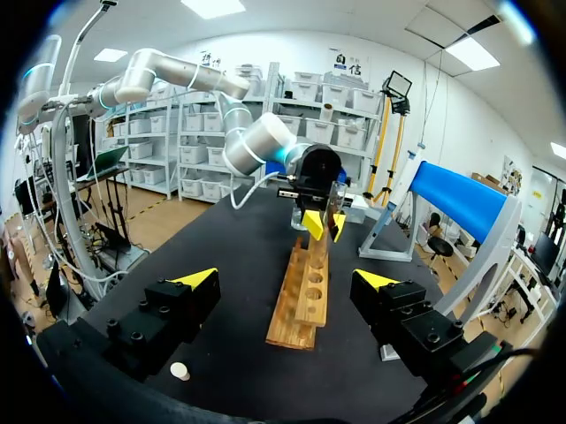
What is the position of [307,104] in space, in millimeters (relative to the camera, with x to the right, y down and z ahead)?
(206, -1027, 1669)

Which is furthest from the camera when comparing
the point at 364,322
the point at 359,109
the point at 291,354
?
the point at 359,109

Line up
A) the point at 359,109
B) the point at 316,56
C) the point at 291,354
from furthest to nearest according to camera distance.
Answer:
1. the point at 316,56
2. the point at 359,109
3. the point at 291,354

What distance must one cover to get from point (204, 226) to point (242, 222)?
11.4 cm

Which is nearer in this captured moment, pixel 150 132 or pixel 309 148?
pixel 309 148

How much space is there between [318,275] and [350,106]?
1979mm

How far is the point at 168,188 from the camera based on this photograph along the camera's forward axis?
230.5 cm

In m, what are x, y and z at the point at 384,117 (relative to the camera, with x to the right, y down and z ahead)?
(0.964, -0.890, 1.511)

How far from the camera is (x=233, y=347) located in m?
0.197

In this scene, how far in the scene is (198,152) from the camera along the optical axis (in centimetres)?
209.0

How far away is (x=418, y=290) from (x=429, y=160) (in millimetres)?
2894

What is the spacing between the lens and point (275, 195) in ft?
2.576

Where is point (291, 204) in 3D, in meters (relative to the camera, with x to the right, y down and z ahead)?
(0.017, -0.009, 0.713)

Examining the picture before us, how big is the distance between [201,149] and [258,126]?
2.076 meters

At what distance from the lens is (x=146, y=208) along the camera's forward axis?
6.588 ft

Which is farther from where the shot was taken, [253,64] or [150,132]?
[150,132]

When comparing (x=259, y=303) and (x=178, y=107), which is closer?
(x=259, y=303)

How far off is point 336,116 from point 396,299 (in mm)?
2018

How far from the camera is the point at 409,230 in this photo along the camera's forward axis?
226.4 centimetres

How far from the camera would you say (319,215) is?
0.269m

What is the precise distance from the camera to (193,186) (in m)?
2.191

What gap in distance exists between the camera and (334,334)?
234 mm

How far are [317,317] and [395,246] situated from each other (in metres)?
0.439
